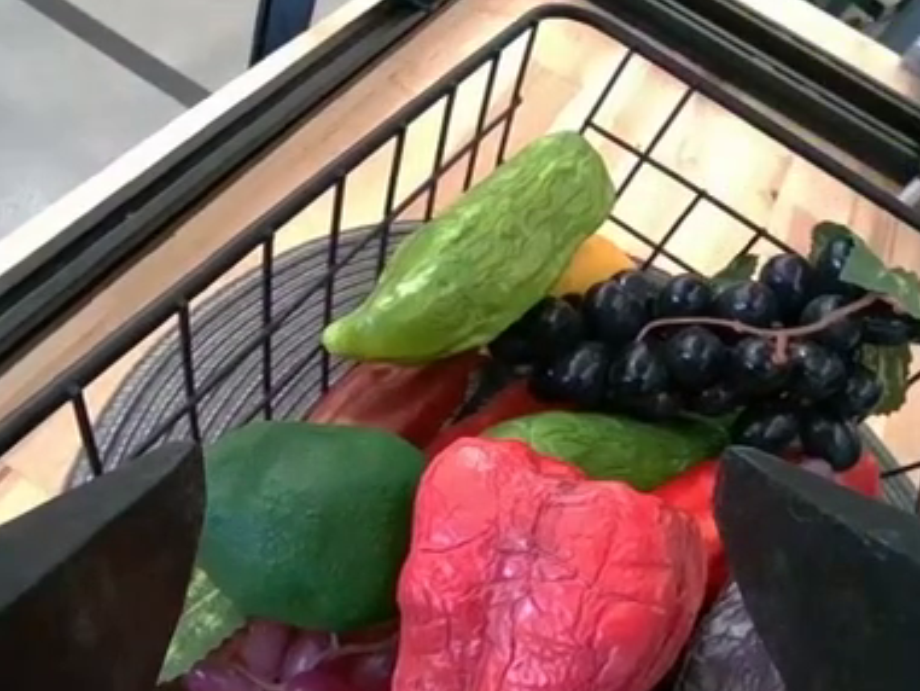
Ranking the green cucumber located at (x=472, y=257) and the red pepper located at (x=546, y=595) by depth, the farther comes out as the green cucumber.
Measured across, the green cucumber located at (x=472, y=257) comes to 4.0 cm.
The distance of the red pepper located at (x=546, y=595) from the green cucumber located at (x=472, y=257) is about 11.5 cm.
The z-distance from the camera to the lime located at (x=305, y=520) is 16.8 cm.
